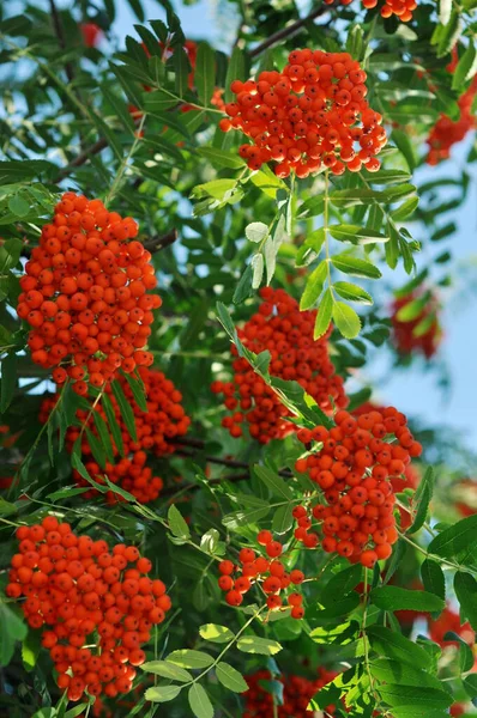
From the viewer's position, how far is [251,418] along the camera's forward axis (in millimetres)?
2947

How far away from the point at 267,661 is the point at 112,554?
0.58 m

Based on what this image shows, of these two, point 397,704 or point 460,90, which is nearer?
point 397,704

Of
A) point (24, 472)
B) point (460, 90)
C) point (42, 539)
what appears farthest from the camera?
point (460, 90)

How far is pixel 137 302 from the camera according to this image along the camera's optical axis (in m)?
2.37

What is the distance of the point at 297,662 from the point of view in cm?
347

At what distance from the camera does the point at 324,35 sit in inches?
125

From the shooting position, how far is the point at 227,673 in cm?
215

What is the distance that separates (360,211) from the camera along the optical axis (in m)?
2.95

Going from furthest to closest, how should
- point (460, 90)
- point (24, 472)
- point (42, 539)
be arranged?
point (460, 90) > point (24, 472) > point (42, 539)

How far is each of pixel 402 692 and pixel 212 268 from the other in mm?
1741

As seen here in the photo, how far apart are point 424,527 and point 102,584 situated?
75cm

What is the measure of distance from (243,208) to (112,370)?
1401mm

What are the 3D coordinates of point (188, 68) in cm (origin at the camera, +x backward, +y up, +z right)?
(-276, 80, -14)

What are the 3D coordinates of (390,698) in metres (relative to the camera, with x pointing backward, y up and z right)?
(-2.16, -0.73, 0.33)

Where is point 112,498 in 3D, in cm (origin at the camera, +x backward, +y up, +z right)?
(-258, -36, -32)

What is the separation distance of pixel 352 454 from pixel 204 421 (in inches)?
55.7

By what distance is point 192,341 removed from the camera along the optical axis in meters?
3.23

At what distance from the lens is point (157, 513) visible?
2680 mm

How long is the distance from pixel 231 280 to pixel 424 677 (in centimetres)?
164

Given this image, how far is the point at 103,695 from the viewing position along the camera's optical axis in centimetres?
265

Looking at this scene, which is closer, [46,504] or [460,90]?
[46,504]

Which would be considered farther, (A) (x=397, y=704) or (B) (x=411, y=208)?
(B) (x=411, y=208)
